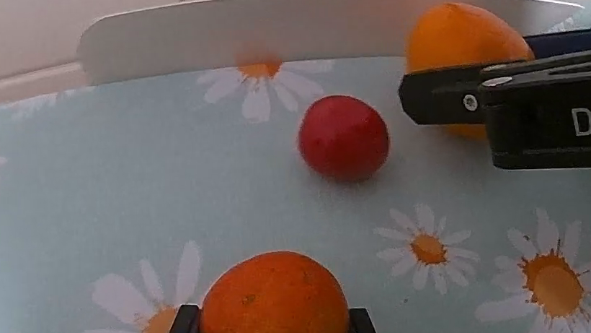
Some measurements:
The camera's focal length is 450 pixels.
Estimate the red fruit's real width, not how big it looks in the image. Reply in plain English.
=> 3.3 cm or so.
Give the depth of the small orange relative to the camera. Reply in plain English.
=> Maybe 9.9 cm.
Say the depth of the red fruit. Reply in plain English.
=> Maybe 14.8 cm.
